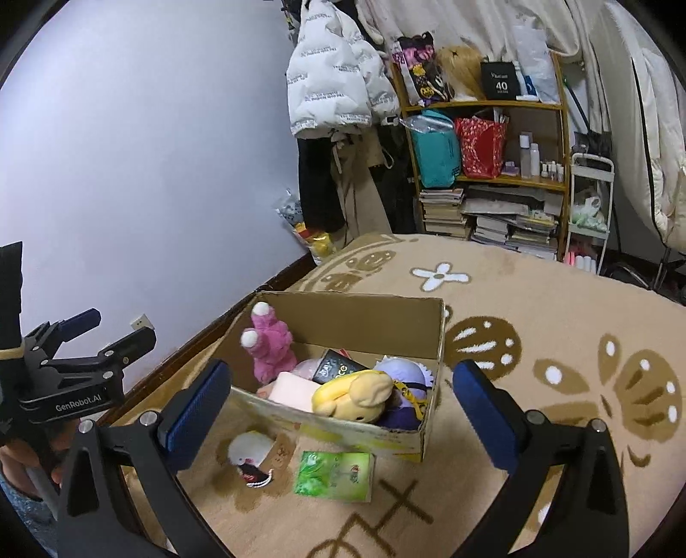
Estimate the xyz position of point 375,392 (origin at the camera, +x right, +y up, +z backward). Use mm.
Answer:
(25, -82, -188)

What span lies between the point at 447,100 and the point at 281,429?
1218 millimetres

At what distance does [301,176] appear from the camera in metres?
1.112

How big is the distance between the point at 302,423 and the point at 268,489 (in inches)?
4.34

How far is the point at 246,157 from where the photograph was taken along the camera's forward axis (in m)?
1.104

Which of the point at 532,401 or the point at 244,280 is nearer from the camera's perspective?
the point at 532,401

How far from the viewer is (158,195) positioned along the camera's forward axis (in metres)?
0.869

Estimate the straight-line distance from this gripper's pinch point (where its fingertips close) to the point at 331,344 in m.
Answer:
0.258

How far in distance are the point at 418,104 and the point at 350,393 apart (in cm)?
113.1

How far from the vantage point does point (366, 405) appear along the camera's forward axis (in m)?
0.187

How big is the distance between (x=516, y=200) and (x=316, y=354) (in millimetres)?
1074

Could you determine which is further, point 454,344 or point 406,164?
point 406,164

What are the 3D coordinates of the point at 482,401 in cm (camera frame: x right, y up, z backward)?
(5.0, -4.1, -7.8)

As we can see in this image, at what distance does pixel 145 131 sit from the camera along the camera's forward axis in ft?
2.397

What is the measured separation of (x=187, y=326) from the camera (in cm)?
109.1

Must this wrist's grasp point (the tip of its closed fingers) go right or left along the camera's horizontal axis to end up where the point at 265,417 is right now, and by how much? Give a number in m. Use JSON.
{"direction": "left", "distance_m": 0.095}

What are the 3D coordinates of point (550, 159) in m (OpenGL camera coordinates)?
(0.934, 0.562, -0.808)

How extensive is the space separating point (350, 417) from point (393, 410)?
0.071 m

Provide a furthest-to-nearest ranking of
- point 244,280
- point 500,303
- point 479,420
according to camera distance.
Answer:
point 244,280
point 500,303
point 479,420

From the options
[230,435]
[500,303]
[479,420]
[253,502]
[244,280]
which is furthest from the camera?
[244,280]

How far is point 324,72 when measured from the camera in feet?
2.334

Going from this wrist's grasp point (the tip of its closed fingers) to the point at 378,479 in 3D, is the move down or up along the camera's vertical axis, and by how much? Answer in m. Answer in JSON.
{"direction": "down", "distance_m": 0.170}

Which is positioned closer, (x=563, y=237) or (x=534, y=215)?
(x=563, y=237)

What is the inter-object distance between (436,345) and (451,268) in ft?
0.738

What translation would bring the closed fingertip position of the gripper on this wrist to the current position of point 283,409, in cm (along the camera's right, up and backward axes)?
(-5.3, -7.5, -8.6)

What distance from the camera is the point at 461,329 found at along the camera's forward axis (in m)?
0.354

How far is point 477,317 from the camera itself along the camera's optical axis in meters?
0.361
